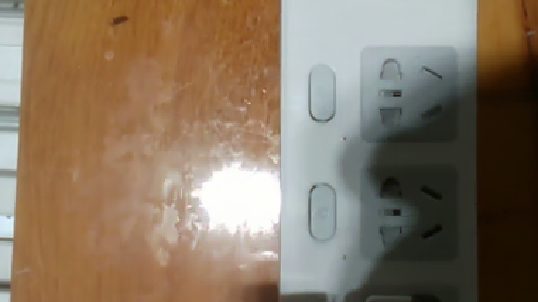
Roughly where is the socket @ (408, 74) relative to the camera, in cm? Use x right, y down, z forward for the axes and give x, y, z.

(4.5, -3.3, 22.5)

